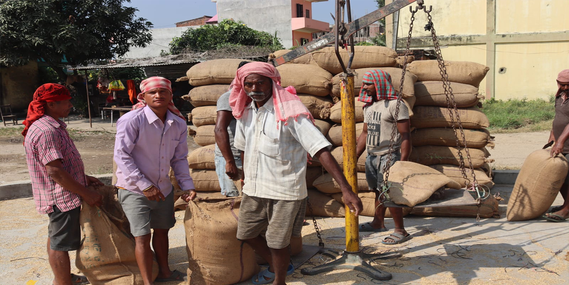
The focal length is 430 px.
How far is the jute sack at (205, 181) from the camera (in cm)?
534.8
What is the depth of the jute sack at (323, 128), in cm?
513.3
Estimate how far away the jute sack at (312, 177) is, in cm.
516.8
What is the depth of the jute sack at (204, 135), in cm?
546.1
